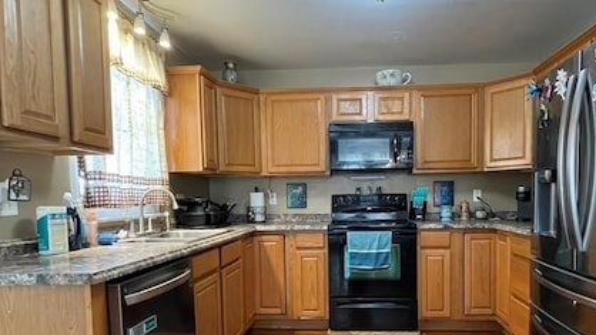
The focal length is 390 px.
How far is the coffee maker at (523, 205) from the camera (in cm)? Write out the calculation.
Endpoints: (523, 185), (525, 221)
Physical size ~ 32.6 cm
Size in pixels = sqrt((525 - 523)**2 + (221 - 185)**2) = 36 px
Distance from the camera = focal length * physical size / size in pixels = 390 * 32.6 / 36 = 353.2 cm
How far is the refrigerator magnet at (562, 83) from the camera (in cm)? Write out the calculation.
Endpoints: (564, 69), (558, 96)
Physical size ~ 12.0 cm
Size in pixels = sqrt((564 - 558)**2 + (96 - 69)**2) = 28 px
Distance from the camera = focal length * physical size / size in pixels = 390 * 12.0 / 28 = 167.1 cm
